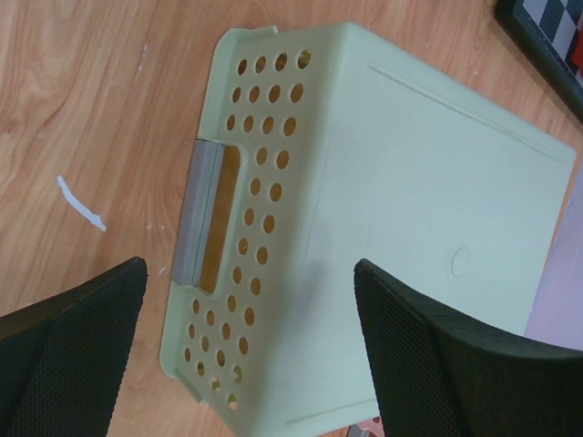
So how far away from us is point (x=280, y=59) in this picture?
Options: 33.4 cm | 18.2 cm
18.2 cm
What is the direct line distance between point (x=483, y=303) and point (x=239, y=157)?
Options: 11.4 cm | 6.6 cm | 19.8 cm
19.8 cm
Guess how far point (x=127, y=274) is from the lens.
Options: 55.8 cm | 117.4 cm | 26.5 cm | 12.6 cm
12.6 cm
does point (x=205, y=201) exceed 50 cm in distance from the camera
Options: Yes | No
No
